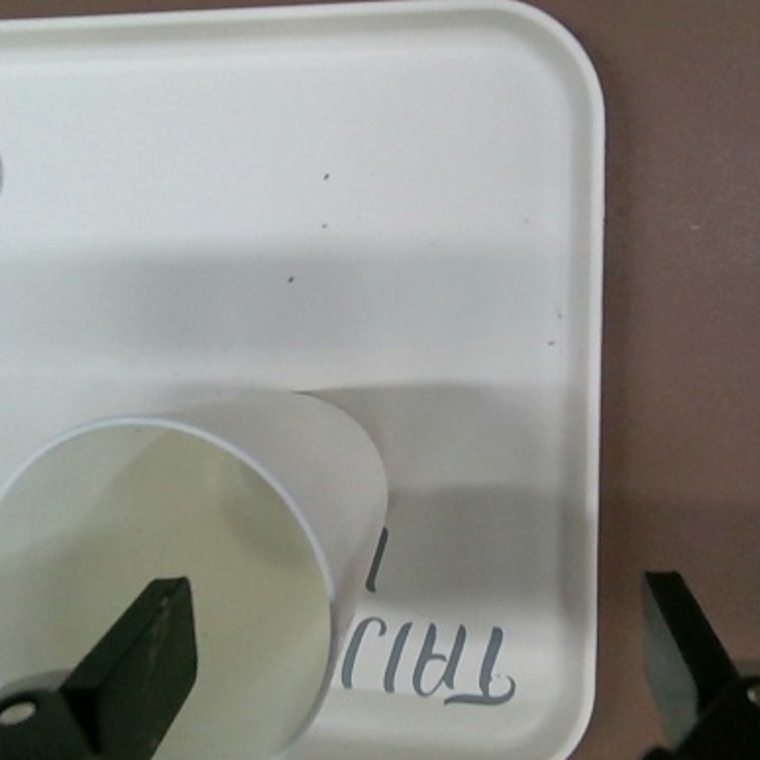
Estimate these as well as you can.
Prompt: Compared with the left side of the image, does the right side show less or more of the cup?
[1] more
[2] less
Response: [2]

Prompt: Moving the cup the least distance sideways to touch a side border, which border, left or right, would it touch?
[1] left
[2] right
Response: [1]

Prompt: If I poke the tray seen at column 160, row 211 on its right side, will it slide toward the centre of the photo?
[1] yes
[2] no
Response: [2]

